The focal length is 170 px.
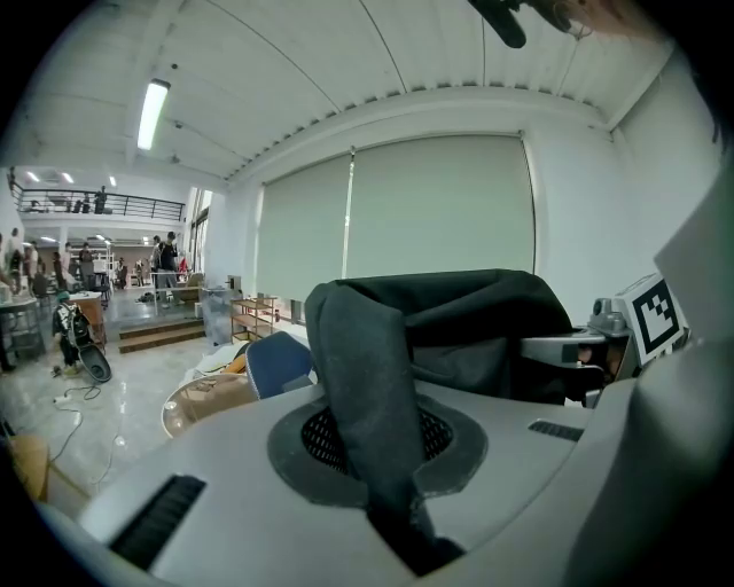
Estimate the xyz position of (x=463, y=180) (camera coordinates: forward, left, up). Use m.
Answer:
(1.259, -0.850, 0.980)

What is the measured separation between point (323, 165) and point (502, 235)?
214.0 centimetres

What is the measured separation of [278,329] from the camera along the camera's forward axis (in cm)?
205.9

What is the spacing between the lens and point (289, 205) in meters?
2.17

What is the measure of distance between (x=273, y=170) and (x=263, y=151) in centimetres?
37.1

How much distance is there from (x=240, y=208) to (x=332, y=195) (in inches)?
75.94

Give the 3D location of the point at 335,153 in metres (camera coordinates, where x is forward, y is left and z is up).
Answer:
(1.744, 0.385, 1.672)

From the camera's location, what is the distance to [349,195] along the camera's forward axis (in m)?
1.75

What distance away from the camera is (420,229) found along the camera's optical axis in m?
1.46

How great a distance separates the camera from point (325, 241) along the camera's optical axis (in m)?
1.91

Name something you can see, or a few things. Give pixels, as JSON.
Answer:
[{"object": "bag", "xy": [459, 321]}]

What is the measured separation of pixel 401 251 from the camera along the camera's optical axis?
5.063 ft

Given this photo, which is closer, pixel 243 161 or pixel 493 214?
pixel 493 214

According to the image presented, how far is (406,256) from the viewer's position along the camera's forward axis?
1528mm

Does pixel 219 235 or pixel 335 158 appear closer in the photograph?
pixel 335 158

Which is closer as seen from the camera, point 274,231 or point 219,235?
point 274,231

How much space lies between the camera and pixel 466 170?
48.70 inches

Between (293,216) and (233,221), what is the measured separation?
4.945ft
